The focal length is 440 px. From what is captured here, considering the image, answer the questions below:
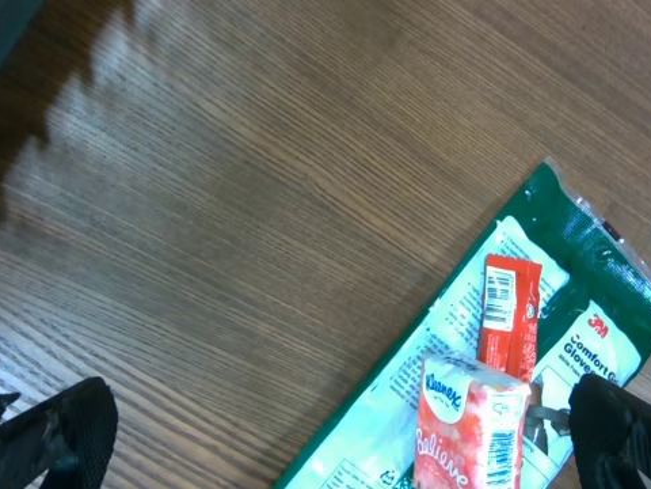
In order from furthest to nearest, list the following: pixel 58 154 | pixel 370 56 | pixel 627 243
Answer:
1. pixel 627 243
2. pixel 370 56
3. pixel 58 154

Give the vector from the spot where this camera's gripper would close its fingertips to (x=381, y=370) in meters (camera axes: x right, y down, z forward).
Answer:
(0.026, 0.032, 0.136)

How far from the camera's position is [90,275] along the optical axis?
21.9 cm

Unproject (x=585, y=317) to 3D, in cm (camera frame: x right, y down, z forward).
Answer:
(15.1, 4.2, 24.8)

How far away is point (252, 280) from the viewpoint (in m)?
0.230

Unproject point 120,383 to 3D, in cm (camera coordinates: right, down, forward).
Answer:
(-10.2, 6.9, 22.2)

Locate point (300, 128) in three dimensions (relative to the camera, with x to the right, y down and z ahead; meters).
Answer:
(-0.013, -0.061, 0.233)

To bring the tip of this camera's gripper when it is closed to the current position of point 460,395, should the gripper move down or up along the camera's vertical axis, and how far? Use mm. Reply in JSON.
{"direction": "down", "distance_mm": 34}

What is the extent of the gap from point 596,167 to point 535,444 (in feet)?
0.555

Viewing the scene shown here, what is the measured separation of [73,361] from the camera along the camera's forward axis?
8.60 inches

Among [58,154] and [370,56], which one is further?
[370,56]

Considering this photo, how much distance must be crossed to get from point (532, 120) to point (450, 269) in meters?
0.102

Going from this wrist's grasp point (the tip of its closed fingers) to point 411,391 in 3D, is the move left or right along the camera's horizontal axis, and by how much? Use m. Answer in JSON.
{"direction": "right", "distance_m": 0.043}

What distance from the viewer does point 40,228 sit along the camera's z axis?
0.215 meters

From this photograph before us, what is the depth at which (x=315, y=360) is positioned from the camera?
236 millimetres

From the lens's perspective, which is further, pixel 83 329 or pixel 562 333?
pixel 562 333

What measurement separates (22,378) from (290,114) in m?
0.184

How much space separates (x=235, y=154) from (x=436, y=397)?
0.156 meters

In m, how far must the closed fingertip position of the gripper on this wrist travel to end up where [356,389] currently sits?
0.151

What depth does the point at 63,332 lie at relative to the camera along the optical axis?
0.217 metres

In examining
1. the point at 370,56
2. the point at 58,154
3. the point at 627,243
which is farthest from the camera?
the point at 627,243

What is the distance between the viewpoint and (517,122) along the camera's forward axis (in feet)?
0.832

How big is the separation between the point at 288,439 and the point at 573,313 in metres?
0.175

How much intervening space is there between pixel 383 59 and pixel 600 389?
0.204 metres

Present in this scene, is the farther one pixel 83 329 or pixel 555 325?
pixel 555 325

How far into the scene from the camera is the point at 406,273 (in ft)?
0.799

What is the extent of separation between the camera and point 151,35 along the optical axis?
0.724 ft
